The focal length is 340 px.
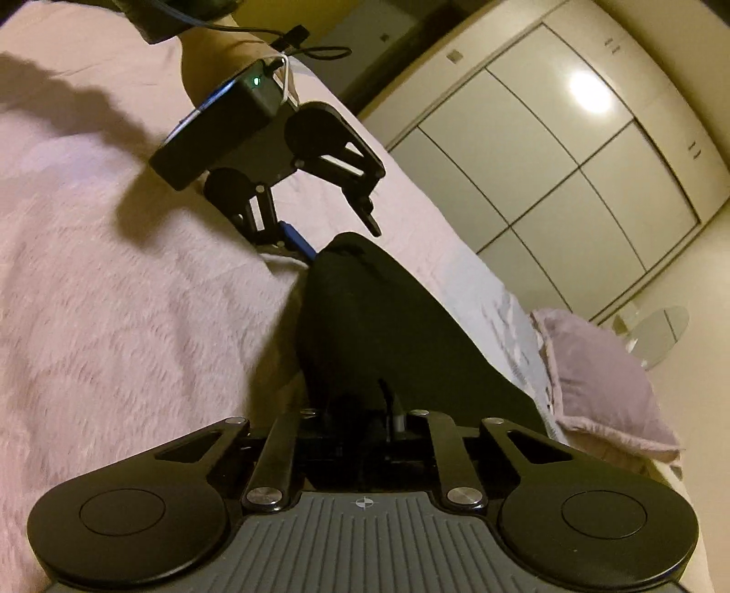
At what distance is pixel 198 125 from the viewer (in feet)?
0.525

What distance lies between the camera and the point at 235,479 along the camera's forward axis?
67 mm

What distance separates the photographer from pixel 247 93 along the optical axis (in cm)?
15.3

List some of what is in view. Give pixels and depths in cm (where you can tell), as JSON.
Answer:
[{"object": "lilac pillow", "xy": [602, 379], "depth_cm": 67.2}, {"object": "wardrobe doors", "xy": [570, 151]}]

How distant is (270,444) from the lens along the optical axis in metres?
0.074

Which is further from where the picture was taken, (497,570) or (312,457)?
(312,457)

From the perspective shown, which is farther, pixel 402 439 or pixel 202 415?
pixel 202 415

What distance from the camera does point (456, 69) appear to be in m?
1.707

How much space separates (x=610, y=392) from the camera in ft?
2.060

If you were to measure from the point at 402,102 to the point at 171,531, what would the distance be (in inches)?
92.81

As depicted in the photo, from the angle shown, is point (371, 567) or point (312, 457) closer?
point (371, 567)

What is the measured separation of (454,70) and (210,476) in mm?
2399

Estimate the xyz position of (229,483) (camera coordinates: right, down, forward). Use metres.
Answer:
(-0.030, 0.039, 0.065)

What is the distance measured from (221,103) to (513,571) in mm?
225

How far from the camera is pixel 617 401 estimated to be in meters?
0.599

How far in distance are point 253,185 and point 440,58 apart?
2243 millimetres

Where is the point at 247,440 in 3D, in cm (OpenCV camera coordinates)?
(-2.9, 3.4, 7.9)

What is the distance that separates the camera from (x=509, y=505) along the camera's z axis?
0.050 meters
